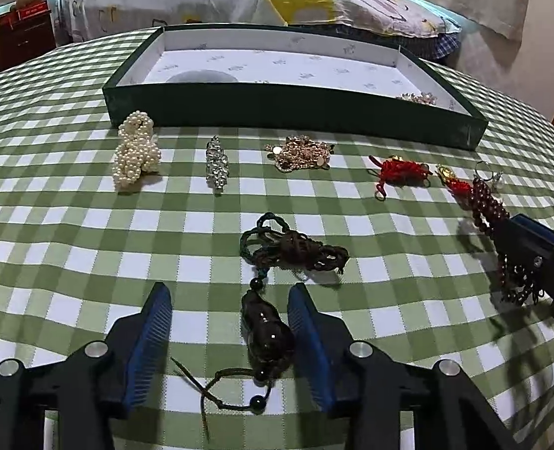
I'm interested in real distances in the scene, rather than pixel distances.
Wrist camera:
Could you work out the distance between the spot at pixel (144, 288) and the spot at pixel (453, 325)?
14.8 cm
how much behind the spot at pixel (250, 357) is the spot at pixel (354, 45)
24.3 cm
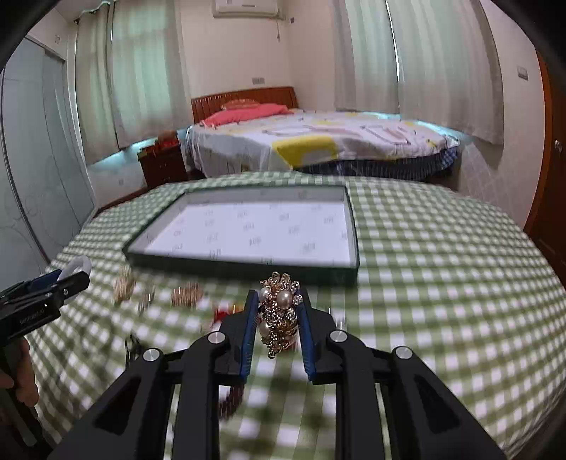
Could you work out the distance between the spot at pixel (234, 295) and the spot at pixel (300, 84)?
292.2 cm
